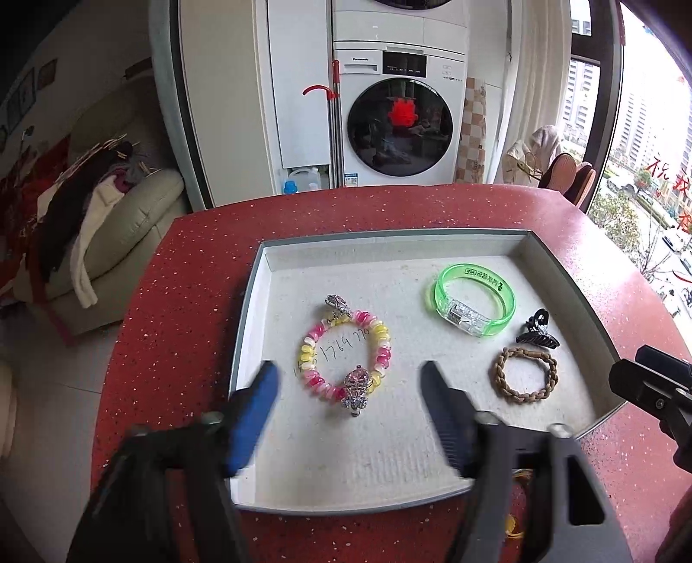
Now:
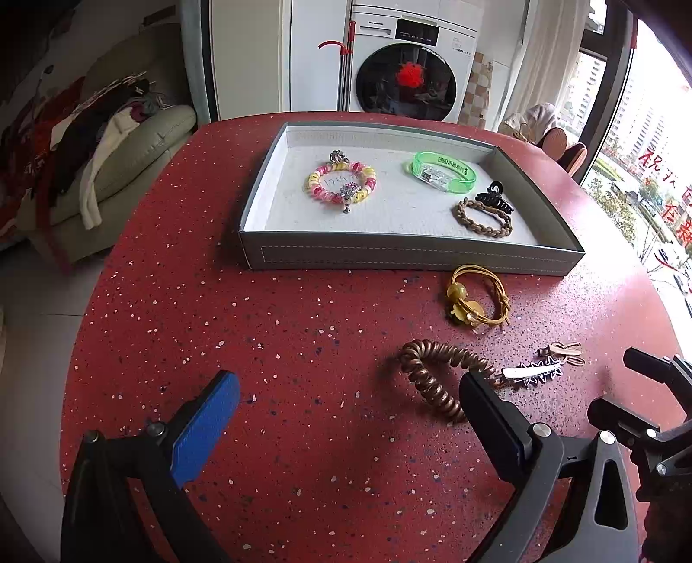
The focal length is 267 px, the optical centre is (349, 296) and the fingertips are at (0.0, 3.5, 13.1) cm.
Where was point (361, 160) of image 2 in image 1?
[368, 301]
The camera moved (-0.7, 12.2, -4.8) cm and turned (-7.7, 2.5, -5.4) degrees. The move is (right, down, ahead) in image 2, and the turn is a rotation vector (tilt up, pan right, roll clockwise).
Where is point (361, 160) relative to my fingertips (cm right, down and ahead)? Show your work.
Match in image 1: (368, 301)
Lens distortion: too large to triangulate
Depth by eye ≈ 27.5 cm
Right of the camera ≈ 1.4 cm
Down from the camera ≈ -15.4 cm
From the fingertips = (right, down, depth) − fingertips = (1.4, -15.4, 27.5) − (0.0, 3.5, 13.1) = (1.4, -18.9, 14.4) cm
Between the fingers? no
